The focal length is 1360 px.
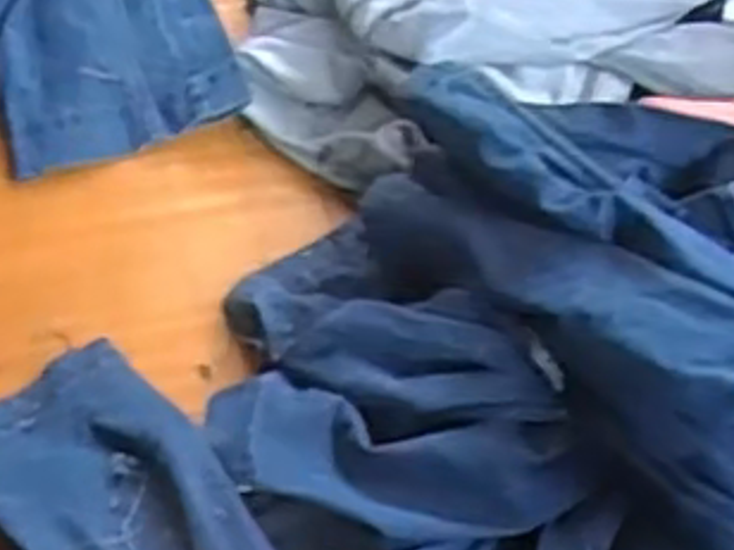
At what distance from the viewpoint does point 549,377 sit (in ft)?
2.767

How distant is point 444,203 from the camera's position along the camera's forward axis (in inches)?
36.83

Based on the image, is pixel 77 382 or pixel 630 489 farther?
pixel 77 382

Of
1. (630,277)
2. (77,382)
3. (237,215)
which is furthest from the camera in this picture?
(237,215)

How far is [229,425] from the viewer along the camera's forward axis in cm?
87.8

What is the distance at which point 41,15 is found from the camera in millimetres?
1128

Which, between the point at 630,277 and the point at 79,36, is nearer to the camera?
the point at 630,277

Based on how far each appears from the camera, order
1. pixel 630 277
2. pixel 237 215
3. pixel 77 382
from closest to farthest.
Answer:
pixel 630 277, pixel 77 382, pixel 237 215

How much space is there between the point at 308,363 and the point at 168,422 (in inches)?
4.35

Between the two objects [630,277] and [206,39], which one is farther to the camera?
[206,39]

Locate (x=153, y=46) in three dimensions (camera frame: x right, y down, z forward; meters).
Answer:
(-0.175, -0.188, 1.136)

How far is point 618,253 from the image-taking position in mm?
828

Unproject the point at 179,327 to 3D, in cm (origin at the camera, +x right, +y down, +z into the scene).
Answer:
(-13.6, 3.8, 100.0)

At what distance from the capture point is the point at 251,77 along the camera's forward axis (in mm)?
1121

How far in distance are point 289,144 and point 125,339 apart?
22.2 cm

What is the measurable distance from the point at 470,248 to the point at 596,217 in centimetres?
9.0

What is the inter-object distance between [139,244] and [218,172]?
91 millimetres

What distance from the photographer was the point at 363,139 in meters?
1.059

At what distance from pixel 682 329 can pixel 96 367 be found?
399 mm

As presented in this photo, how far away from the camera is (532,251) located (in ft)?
2.825

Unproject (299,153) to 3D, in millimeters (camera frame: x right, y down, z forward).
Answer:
(-54, -98, 1104)

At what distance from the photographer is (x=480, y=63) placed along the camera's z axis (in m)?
1.057

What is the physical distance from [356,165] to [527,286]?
27.0cm
